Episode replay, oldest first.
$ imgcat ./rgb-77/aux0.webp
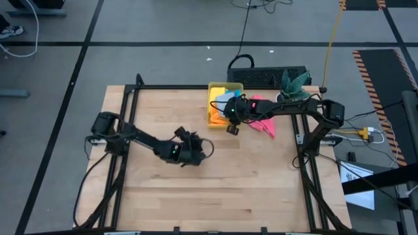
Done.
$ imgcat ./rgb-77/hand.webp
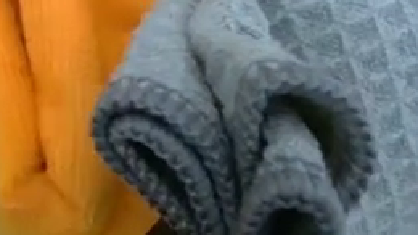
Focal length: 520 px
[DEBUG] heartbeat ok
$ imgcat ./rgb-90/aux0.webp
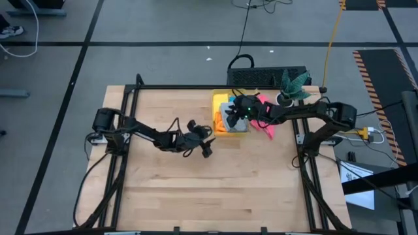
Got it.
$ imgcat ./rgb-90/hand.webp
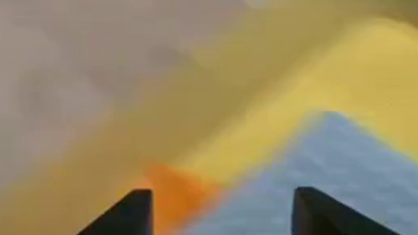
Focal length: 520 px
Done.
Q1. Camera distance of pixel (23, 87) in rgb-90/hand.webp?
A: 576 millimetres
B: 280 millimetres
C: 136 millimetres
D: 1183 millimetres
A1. B

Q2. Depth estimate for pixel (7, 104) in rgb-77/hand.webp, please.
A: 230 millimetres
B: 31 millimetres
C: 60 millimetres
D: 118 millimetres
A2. D

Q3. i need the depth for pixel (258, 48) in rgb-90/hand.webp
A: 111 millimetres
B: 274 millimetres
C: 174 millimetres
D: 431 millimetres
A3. B

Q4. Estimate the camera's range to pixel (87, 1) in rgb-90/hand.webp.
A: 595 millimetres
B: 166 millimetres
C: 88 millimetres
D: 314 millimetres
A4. D

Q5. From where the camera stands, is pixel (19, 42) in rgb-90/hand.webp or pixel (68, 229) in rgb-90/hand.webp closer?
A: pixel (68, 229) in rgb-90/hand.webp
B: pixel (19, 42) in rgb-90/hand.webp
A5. A

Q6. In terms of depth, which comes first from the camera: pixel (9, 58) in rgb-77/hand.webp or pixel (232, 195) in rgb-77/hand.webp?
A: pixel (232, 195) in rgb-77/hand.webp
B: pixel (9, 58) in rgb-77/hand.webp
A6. A

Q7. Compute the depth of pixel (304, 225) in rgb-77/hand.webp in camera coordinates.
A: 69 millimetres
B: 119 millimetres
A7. A

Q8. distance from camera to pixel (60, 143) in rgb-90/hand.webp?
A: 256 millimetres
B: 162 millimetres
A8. A

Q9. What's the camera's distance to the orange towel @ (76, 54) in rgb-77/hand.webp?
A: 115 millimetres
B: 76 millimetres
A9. A

